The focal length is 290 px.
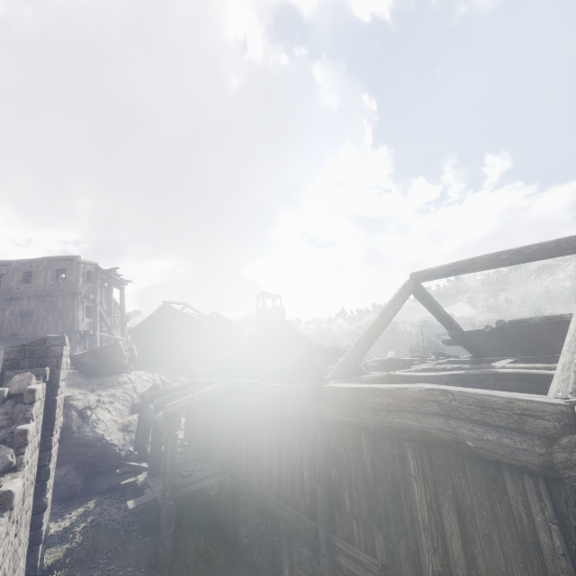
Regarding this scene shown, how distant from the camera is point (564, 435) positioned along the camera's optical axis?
10.6 ft

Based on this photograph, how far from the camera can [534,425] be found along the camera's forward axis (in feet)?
11.4

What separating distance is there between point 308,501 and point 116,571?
637cm

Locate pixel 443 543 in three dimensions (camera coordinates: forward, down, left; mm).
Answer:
(4191, 3713, -2259)

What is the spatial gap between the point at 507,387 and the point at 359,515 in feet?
12.3

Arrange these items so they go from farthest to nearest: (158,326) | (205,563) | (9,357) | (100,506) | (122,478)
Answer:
(158,326) > (122,478) > (100,506) > (205,563) > (9,357)

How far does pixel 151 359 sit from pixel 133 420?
1936 cm

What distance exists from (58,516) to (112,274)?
62.8 feet

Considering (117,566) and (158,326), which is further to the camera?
(158,326)

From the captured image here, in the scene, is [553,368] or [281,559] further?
[281,559]

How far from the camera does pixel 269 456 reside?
8.17m

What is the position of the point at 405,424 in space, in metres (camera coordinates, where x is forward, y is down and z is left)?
(4.77, 2.26, -1.95)

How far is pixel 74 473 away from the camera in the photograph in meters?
12.7

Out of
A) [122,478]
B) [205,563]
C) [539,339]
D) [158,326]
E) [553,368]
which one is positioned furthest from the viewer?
[158,326]

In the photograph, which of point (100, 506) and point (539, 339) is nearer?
point (539, 339)

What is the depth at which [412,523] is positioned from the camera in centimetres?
462

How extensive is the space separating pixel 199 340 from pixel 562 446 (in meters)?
35.7

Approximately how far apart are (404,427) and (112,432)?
1497 centimetres

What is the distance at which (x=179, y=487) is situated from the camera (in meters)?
9.27

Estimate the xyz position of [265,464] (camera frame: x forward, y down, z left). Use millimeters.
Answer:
(8258, 5071, 632)

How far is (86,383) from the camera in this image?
15.5 meters

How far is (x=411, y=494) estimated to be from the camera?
4.58 meters

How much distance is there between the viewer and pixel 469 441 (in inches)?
157
